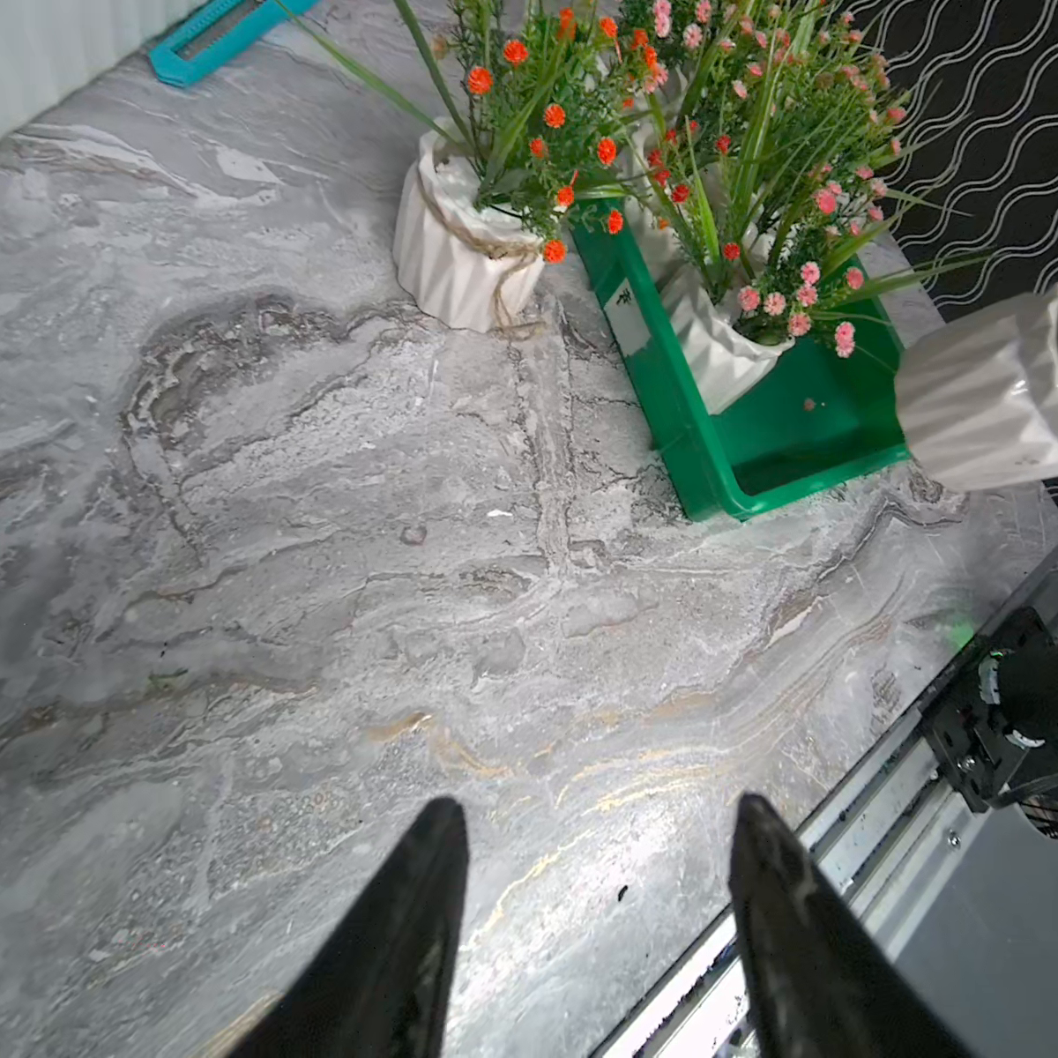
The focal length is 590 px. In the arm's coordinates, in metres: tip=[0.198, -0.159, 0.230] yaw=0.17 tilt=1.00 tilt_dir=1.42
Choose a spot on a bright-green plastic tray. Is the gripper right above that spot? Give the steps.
Bright-green plastic tray: at (766, 453)
Going straight down, the gripper lands at: (393, 819)
Offset right in the picture ~ 0.245 m
Offset up in the picture ~ 0.237 m
Picture right, in the arm's axes = (cos(yaw), sin(yaw)) = (cos(0.17), sin(0.17)) = (0.986, 0.169)
Picture up, in the arm's axes = (-sin(yaw), cos(yaw)) = (-0.169, 0.986)
Move = offset right * picture right + offset up * picture up = 0.245 * (0.986, 0.169) + 0.237 * (-0.169, 0.986) = (0.202, 0.275) m
Target = tip + move = (0.198, -0.159) + (0.202, 0.275) = (0.400, 0.116) m
Distance to move = sqrt(0.202**2 + 0.275**2) = 0.341 m
Lined up (within 0.02 m)? 0.341 >= 0.02, so no
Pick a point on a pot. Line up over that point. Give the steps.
Pot: at (995, 424)
Going straight down, the gripper lands at: (393, 819)
Offset right in the picture ~ 0.243 m
Offset up in the picture ~ 0.166 m
Picture right, in the arm's axes = (cos(yaw), sin(yaw)) = (cos(0.17), sin(0.17)) = (0.986, 0.169)
Picture up, in the arm's axes = (-sin(yaw), cos(yaw)) = (-0.169, 0.986)
Move = offset right * picture right + offset up * picture up = 0.243 * (0.986, 0.169) + 0.166 * (-0.169, 0.986) = (0.212, 0.205) m
Target = tip + move = (0.198, -0.159) + (0.212, 0.205) = (0.410, 0.046) m
Distance to move = sqrt(0.212**2 + 0.205**2) = 0.295 m
Lined up already (within 0.02 m)? 0.295 >= 0.02, so no
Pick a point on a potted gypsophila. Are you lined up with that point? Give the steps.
Potted gypsophila: at (513, 170)
Going straight down, the gripper lands at: (393, 819)
Offset right in the picture ~ 0.001 m
Offset up in the picture ~ 0.275 m
Picture right, in the arm's axes = (cos(yaw), sin(yaw)) = (cos(0.17), sin(0.17)) = (0.986, 0.169)
Picture up, in the arm's axes = (-sin(yaw), cos(yaw)) = (-0.169, 0.986)
Move = offset right * picture right + offset up * picture up = 0.001 * (0.986, 0.169) + 0.275 * (-0.169, 0.986) = (-0.045, 0.271) m
Target = tip + move = (0.198, -0.159) + (-0.045, 0.271) = (0.153, 0.112) m
Distance to move = sqrt((-0.045)**2 + 0.271**2) = 0.275 m
Lined up (within 0.02 m)? 0.275 >= 0.02, so no
